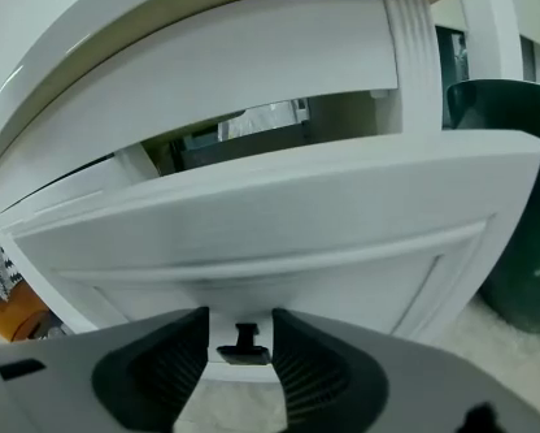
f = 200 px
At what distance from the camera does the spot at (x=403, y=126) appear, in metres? 0.153 m
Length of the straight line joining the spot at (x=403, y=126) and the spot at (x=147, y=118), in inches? 9.1 in
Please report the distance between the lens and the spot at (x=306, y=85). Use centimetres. 14.0 cm
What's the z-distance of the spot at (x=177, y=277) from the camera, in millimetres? 88 mm
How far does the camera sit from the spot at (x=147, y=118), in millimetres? 147 mm
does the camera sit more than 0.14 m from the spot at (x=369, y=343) No
